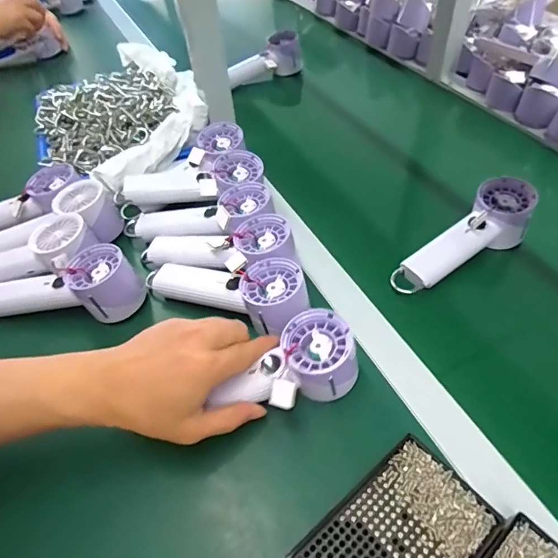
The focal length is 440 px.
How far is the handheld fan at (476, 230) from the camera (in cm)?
50.9
